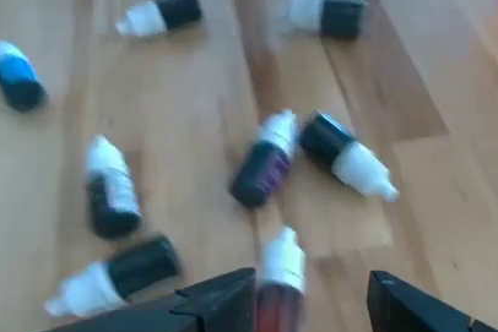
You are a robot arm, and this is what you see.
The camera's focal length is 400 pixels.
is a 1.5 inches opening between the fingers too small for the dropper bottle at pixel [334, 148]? no
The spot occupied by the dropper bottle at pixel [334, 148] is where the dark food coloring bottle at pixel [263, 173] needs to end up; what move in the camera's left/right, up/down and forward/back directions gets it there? right: 1.2 inches / up: 0.4 inches / forward: 0.3 inches
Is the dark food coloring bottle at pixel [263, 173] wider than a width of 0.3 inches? yes
